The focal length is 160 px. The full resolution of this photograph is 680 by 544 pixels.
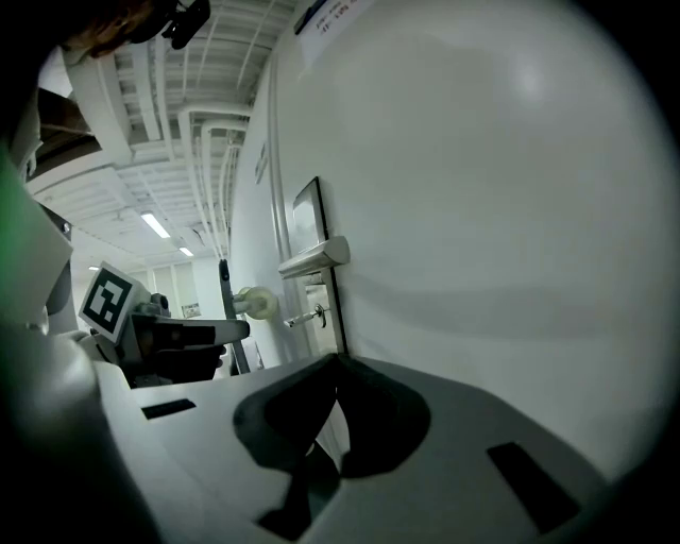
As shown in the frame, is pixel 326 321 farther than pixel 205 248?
No

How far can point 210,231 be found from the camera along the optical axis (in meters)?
2.469

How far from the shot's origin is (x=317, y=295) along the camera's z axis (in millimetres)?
236

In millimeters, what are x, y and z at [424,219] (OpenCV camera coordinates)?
(66, -43, 113)

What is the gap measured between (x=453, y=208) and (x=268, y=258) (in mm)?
565

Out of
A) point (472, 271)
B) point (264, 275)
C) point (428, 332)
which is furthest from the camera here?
point (264, 275)

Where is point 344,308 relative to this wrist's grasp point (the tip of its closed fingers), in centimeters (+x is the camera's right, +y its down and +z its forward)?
(1.3, -0.6, 10.6)

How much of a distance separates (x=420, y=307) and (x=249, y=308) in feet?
1.788

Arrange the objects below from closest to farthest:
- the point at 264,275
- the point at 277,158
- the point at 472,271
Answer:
the point at 472,271 < the point at 277,158 < the point at 264,275

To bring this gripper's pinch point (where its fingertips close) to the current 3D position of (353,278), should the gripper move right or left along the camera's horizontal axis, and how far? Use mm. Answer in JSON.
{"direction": "right", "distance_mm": 23}

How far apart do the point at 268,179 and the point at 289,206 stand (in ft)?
0.886

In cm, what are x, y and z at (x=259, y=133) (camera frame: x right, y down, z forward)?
(-33.8, -59.4, 50.6)

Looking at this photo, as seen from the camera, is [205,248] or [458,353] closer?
[458,353]

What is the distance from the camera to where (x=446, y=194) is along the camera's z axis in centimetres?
9.6

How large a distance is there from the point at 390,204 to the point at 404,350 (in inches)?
5.56

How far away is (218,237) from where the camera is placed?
9.388ft

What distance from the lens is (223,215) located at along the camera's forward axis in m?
1.978

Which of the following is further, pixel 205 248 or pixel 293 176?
pixel 205 248

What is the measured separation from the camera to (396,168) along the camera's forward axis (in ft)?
0.396

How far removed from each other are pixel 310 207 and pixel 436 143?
0.169m

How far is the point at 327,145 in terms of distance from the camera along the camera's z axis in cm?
18.1

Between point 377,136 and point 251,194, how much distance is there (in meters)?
0.782

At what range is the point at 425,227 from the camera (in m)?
0.114

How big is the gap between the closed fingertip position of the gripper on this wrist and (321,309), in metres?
0.130

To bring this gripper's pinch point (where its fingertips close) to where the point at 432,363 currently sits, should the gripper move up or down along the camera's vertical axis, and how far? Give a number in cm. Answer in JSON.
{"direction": "down", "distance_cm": 2.9}

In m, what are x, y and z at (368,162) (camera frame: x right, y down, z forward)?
(0.028, -0.113, 0.141)

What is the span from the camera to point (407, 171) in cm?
11.5
